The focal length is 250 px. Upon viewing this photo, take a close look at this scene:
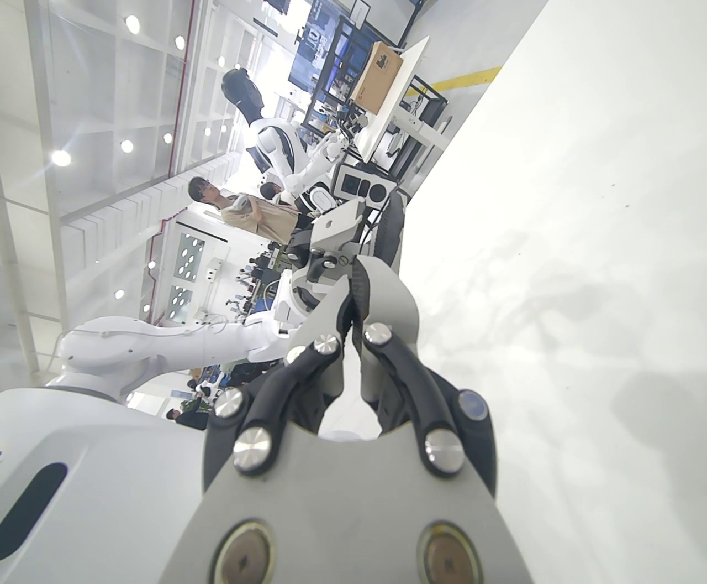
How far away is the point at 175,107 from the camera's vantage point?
400.1 centimetres

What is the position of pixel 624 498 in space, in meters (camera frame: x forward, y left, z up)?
(0.149, -0.157, -0.137)

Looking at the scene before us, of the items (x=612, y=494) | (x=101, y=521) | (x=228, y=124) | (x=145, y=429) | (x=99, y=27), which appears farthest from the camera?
(x=228, y=124)

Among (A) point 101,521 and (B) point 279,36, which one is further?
(B) point 279,36

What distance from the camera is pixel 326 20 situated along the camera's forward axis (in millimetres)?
3726

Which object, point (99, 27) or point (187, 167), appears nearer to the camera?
point (99, 27)

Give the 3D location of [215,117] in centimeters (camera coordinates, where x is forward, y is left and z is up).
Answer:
(465.3, 291.7, 296.8)

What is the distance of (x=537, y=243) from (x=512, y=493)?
0.232m

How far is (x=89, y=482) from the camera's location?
26.0cm

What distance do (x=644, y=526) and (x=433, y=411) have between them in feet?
0.631

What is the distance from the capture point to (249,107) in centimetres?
147.9

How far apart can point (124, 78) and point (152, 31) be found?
0.764 m

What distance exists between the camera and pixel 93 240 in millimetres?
3119

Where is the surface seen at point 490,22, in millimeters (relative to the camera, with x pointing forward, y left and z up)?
(1955, -970, 2002)

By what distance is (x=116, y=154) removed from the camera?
3.329 meters

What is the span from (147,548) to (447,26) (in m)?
4.129

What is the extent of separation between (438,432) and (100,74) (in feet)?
15.528

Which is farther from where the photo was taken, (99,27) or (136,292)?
(136,292)

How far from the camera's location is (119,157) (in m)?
3.391

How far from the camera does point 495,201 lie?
34.2cm

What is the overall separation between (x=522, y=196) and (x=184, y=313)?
6361mm

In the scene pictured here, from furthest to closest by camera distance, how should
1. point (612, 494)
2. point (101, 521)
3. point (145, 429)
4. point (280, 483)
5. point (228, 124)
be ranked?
point (228, 124)
point (145, 429)
point (101, 521)
point (612, 494)
point (280, 483)

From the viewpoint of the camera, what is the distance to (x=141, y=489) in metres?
0.276
